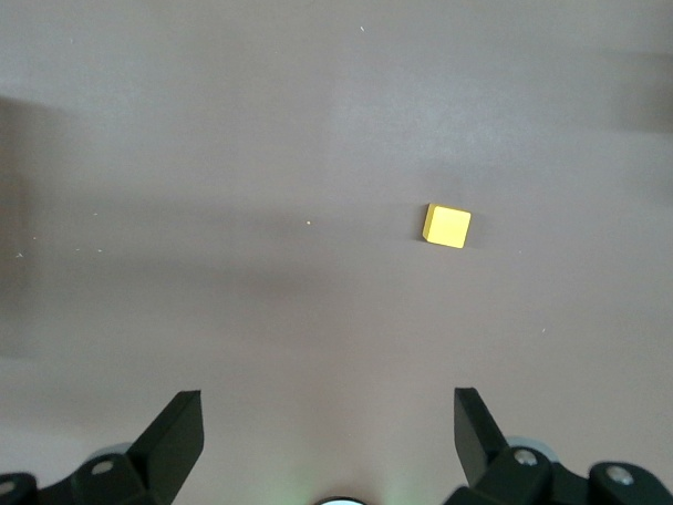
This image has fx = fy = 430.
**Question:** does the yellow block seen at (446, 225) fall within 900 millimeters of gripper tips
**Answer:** yes

